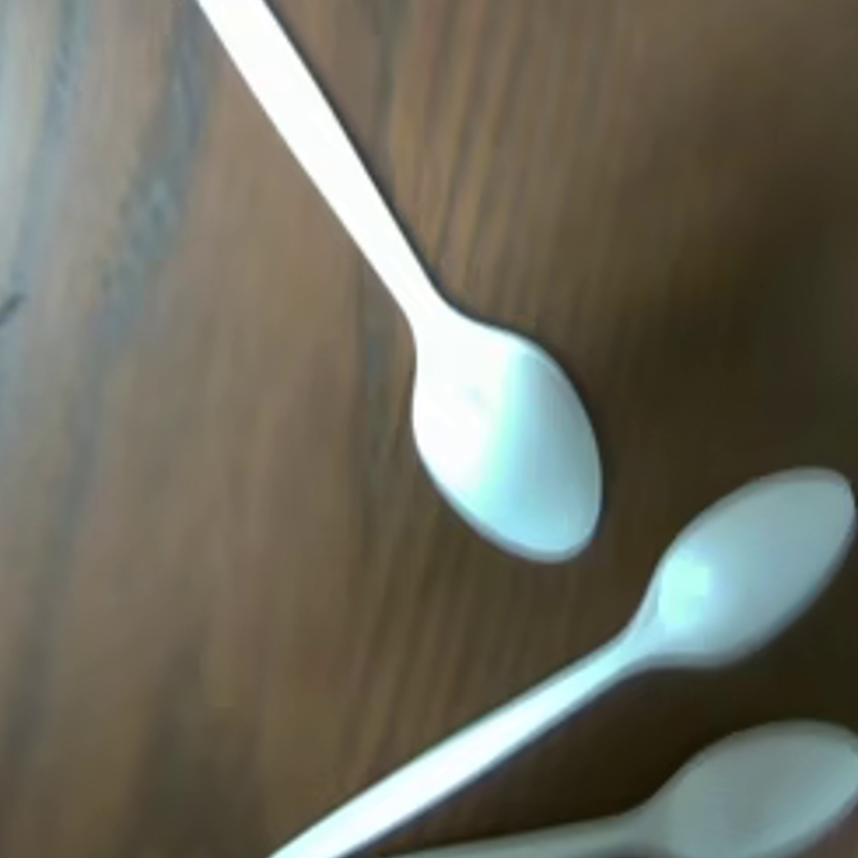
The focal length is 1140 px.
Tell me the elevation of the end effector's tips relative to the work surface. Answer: approx. 15.8 centimetres
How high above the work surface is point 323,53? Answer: approx. 0.0 centimetres
